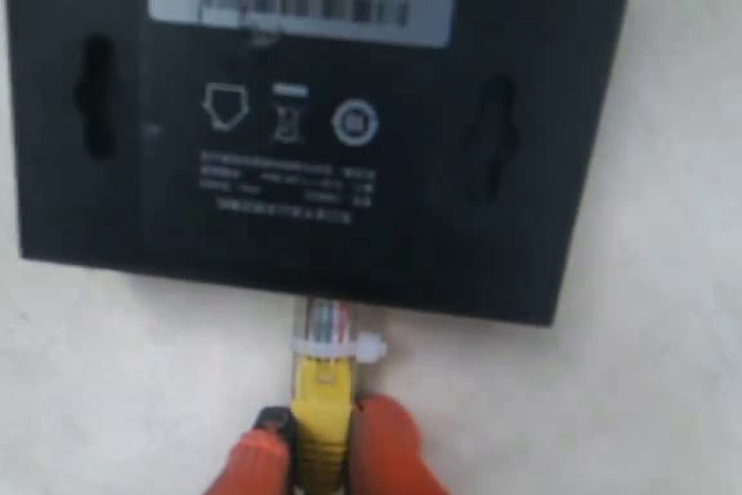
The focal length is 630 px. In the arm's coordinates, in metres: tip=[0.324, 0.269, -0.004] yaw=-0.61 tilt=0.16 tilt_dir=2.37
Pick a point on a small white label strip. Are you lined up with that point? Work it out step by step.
Small white label strip: pixel (394, 22)
Going straight down, the gripper lands at: (325, 452)
Error right in the picture: about 0.010 m
Error up in the picture: about 0.075 m
Picture right, in the arm's axes = (cos(yaw), sin(yaw)) = (cos(-0.61), sin(-0.61)) = (0.820, -0.573)
Picture up, in the arm's axes = (-sin(yaw), cos(yaw)) = (0.573, 0.820)
Move = error right * picture right + error up * picture up = 0.010 * (0.820, -0.573) + 0.075 * (0.573, 0.820) = (0.051, 0.056) m
Target = tip + move = (0.324, 0.269) + (0.051, 0.056) = (0.375, 0.325) m
Length of the move = sqrt(0.051^2 + 0.056^2) = 0.076 m
Lined up (within 0.02 m)? 0.076 >= 0.02, so no
